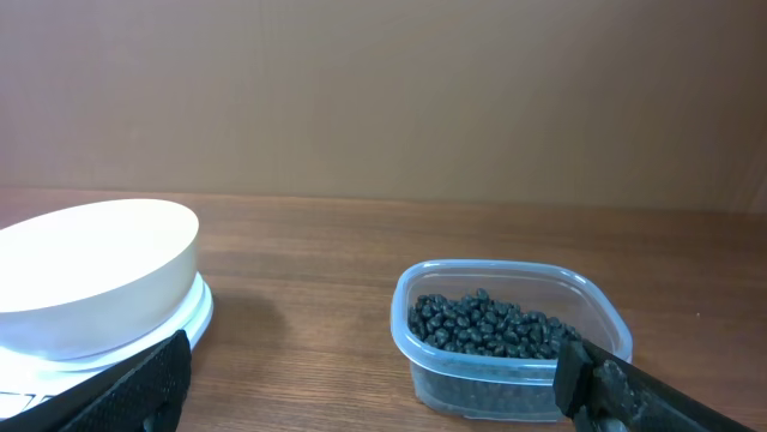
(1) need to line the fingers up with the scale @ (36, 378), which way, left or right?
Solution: Left.
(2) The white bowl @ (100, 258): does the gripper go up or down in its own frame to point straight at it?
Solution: Down.
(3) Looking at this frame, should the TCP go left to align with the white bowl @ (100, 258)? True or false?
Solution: True.
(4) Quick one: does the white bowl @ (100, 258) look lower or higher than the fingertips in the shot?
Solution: Higher.
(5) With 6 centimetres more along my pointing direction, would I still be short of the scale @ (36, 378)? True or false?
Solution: True.
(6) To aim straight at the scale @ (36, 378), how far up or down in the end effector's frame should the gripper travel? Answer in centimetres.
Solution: 15.5 centimetres down.
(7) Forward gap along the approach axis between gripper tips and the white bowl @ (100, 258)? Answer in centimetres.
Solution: 24.1 centimetres.
